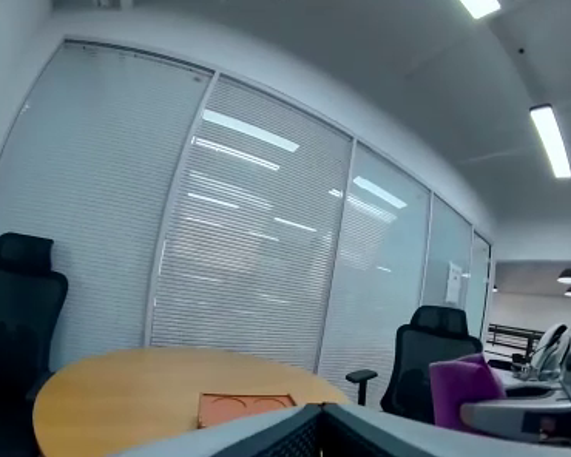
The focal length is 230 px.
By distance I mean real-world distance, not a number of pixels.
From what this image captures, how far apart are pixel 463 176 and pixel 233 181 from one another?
3055 millimetres

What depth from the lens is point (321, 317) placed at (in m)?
1.54

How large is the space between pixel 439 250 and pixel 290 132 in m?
1.95

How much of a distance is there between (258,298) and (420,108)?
2.78 meters

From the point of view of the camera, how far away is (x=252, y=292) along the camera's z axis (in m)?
1.39

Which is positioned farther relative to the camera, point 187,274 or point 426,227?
point 426,227

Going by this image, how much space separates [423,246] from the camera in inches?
83.65

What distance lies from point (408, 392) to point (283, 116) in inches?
79.62

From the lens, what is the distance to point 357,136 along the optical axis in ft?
6.29

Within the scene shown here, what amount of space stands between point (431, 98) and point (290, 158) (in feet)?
7.26

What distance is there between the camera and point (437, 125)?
258.2 cm

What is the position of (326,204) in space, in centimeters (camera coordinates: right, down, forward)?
(29.2, -17.9, 170.8)

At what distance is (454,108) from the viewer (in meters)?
2.46

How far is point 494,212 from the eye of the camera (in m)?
3.19

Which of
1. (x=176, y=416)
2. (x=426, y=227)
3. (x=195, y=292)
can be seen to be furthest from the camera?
(x=426, y=227)

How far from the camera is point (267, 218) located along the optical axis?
59.51 inches

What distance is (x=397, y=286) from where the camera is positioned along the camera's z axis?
1883mm

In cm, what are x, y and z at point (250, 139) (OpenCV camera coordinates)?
(-23.0, -57.8, 155.7)

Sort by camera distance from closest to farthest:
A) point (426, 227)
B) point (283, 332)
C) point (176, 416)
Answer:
point (176, 416) → point (283, 332) → point (426, 227)

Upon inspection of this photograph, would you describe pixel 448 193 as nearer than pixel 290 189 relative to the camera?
No

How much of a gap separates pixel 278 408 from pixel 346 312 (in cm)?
125.0

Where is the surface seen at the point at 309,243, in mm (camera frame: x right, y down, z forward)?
(161, 97, 1597)

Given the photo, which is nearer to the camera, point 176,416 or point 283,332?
point 176,416
